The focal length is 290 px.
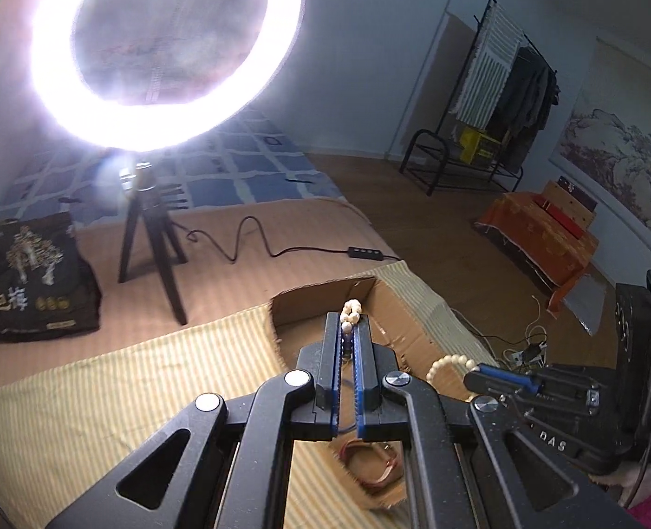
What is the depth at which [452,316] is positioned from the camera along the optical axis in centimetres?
48.2

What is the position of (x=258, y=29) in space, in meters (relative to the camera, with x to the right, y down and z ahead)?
(-0.071, -0.228, 0.205)

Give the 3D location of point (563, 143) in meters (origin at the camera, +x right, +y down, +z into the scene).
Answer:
(2.487, -1.246, 2.015)

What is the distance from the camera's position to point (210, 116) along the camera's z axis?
24.6cm

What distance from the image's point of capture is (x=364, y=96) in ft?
5.416

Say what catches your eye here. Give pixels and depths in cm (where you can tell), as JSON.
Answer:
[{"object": "clothes rack", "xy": [497, 95], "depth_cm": 154.6}, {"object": "black bag", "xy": [28, 276]}]

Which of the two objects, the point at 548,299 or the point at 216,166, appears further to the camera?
the point at 548,299

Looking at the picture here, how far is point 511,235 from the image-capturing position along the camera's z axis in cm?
138.5

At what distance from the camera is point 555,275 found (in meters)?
1.189

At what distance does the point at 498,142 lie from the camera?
186.3cm

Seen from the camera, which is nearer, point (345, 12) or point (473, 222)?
point (345, 12)

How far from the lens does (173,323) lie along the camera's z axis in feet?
1.098

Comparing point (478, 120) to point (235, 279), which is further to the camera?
point (478, 120)

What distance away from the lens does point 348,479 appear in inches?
7.91

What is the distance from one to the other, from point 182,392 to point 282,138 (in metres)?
0.946

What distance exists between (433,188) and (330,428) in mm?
1874

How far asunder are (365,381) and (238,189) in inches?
24.74

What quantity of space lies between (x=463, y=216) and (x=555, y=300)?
0.804m
